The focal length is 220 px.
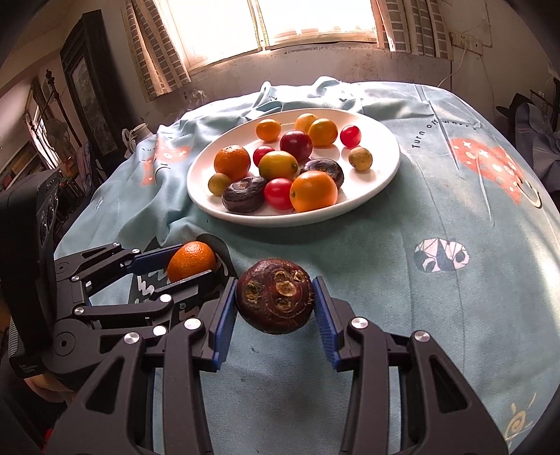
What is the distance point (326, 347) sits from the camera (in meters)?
0.078

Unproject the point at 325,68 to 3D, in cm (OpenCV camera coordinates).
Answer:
(22.8, -76.0, 79.5)

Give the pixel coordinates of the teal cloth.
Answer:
[454,315]

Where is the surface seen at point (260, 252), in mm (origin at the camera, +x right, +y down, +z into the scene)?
(-14, 19, 175)

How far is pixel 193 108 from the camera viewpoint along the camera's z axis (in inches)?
38.99

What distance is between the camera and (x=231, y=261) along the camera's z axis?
162mm

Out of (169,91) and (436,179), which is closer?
(436,179)

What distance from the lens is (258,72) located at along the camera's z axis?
0.889m

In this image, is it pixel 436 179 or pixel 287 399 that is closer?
pixel 287 399

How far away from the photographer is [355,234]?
170 millimetres

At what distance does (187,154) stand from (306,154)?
23.5 cm

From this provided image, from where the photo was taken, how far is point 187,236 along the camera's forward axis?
0.639 ft

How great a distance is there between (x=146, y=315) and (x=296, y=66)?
3.669ft

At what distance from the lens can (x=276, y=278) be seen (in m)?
0.109

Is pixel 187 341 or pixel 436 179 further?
pixel 436 179

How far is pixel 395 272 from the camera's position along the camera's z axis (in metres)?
0.140

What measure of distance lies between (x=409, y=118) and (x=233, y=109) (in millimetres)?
442

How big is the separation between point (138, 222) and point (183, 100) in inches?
48.79
